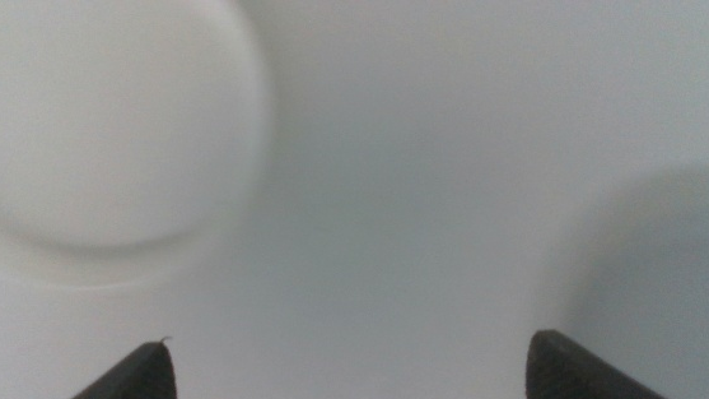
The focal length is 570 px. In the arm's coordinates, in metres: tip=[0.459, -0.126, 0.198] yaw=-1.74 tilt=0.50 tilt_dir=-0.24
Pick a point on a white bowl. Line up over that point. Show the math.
White bowl: at (105, 128)
Where the gripper would land: (336, 326)
Gap right in the picture ≈ -0.117 m
Gap up in the picture ≈ 0.109 m
Picture right, in the arm's axes = (cos(yaw), sin(yaw)) = (cos(-1.74), sin(-1.74)) = (-0.168, -0.986)
Picture up, in the arm's axes = (-sin(yaw), cos(yaw)) = (0.986, -0.168)
Move = gap right · picture right + gap up · picture up = -0.117 · (-0.168, -0.986) + 0.109 · (0.986, -0.168) = (0.127, 0.097) m
Target = tip + move = (0.459, -0.126) + (0.127, 0.097) = (0.586, -0.029) m
Length of the move = √(0.127² + 0.097²) = 0.160 m
Lined up already (within 0.02 m)? 0.160 ≥ 0.02, so no
